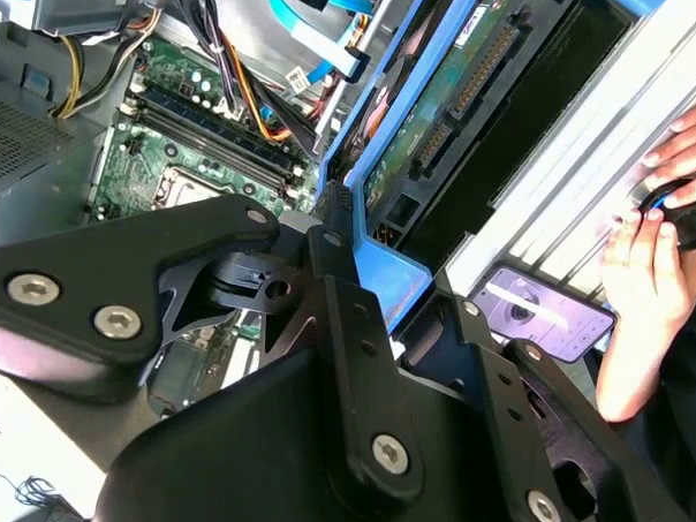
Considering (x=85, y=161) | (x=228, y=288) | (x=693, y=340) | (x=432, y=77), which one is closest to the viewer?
(x=228, y=288)

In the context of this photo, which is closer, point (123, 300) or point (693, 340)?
point (123, 300)

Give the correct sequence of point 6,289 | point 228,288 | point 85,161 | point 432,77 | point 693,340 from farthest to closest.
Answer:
point 693,340
point 85,161
point 432,77
point 228,288
point 6,289

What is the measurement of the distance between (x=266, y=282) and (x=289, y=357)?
2.9 centimetres

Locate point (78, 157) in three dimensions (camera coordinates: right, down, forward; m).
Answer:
(-0.220, -0.085, 0.368)

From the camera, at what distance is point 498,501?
68 mm

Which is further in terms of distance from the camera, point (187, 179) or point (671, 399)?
point (671, 399)

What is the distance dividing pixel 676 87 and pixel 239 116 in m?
0.370

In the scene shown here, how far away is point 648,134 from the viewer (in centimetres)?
40.8

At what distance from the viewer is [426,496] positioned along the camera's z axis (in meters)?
0.068

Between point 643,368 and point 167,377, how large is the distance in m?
0.504

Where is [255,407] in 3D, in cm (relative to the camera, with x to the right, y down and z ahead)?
(-1.4, 2.2, 6.8)

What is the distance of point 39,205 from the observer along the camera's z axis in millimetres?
339

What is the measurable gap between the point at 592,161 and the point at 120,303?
1.474ft

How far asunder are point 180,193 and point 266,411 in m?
0.386

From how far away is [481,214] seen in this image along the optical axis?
136mm

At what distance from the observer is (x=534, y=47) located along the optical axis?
114 mm

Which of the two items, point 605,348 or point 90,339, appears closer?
point 90,339

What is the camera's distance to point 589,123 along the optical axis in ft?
1.323

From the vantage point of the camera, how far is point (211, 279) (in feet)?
0.332

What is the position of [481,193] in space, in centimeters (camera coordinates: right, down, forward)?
(3.9, -2.0, 13.3)

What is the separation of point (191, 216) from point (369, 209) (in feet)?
0.219

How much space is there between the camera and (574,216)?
449 millimetres
